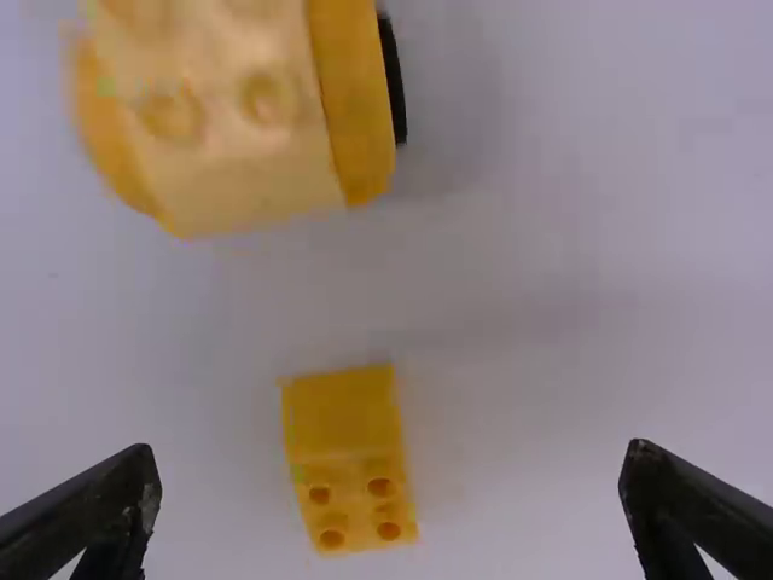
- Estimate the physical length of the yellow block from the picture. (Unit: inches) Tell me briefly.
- Approximately 2.0in.
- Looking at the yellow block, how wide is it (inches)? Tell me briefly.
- 1.2in
